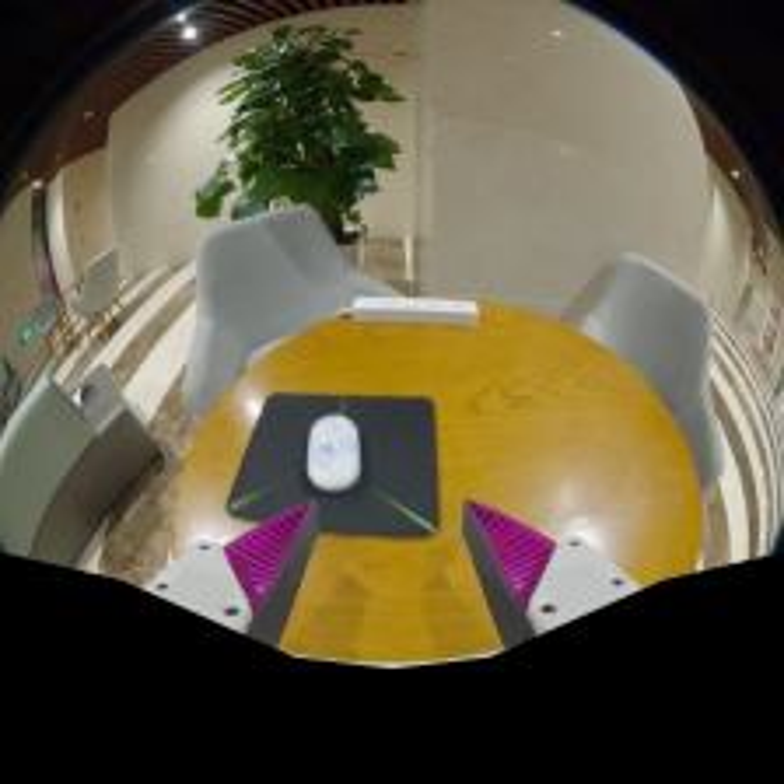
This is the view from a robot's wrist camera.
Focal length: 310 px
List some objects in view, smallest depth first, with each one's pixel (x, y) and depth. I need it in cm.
black mouse pad: [397, 495], 32.6 cm
white computer mouse: [334, 446], 34.2 cm
white power strip: [365, 309], 55.8 cm
gray chair: [278, 274], 99.4 cm

